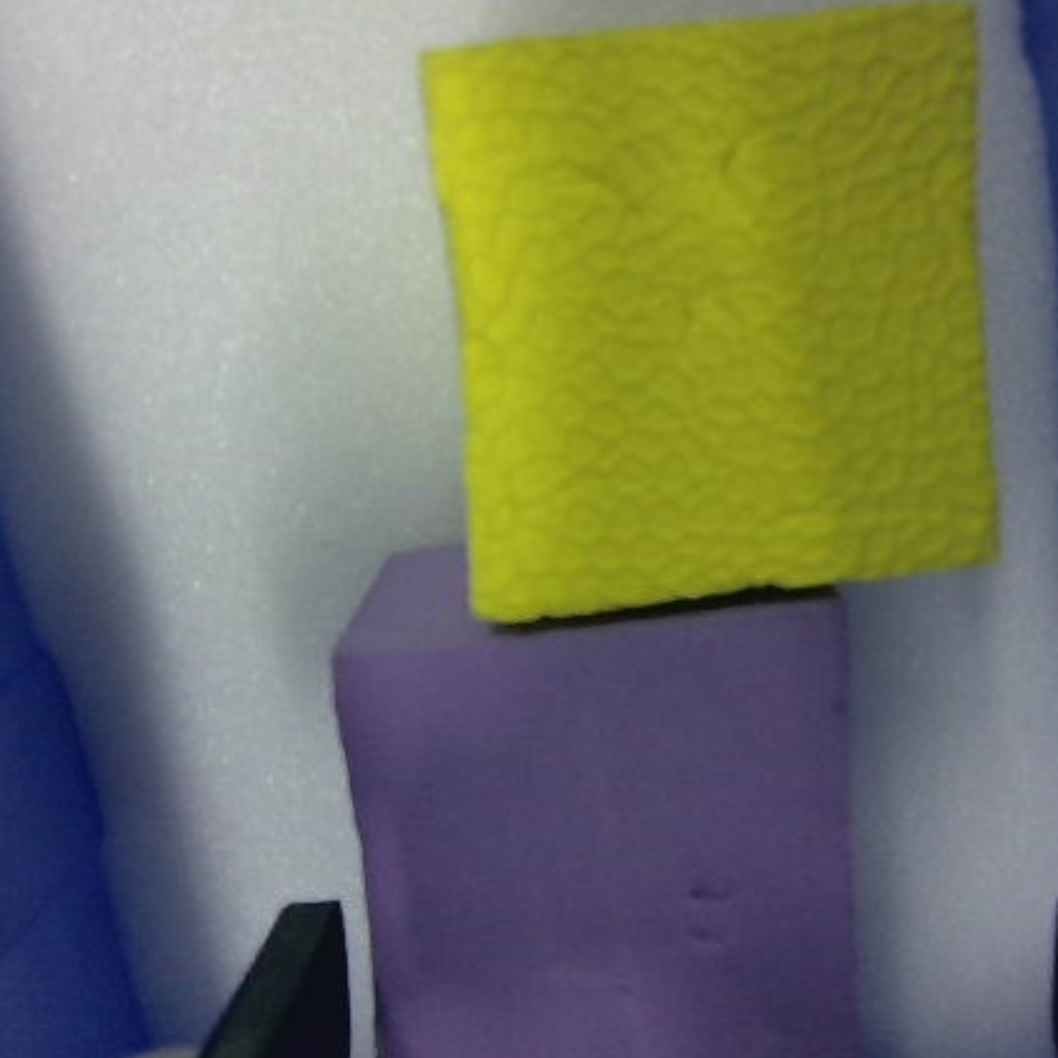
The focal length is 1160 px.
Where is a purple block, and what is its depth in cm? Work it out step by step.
Position in the image: (604, 819)
Edges: (360, 832), (847, 818)
Size in the image = √((847 − 360)² + (832 − 818)²) = 487 px
True size ≈ 5.6 cm
Distance from the camera = focal length × true size ÷ size in the image = 1160 × 5.6 ÷ 487 = 13.3 cm
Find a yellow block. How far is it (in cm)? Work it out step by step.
Position in the image: (714, 256)
Edges: (697, 25), (749, 585)
Size in the image = √((749 − 697)² + (585 − 25)²) = 562 px
True size ≈ 5.9 cm
Distance from the camera = focal length × true size ÷ size in the image = 1160 × 5.9 ÷ 562 = 12.2 cm
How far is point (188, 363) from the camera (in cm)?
18.2
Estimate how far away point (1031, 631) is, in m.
0.199
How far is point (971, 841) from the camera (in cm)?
20.6
